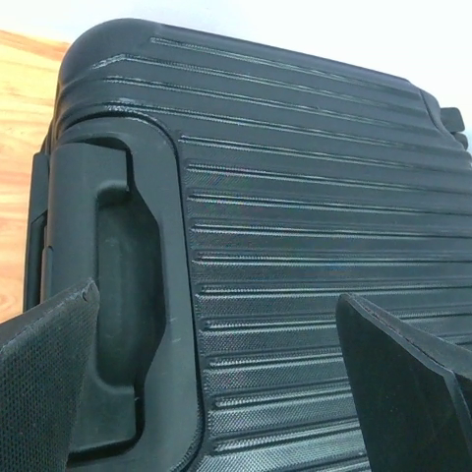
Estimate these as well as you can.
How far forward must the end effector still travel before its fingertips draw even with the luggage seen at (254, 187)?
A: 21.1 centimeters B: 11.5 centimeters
B
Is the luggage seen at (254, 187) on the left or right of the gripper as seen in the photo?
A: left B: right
B
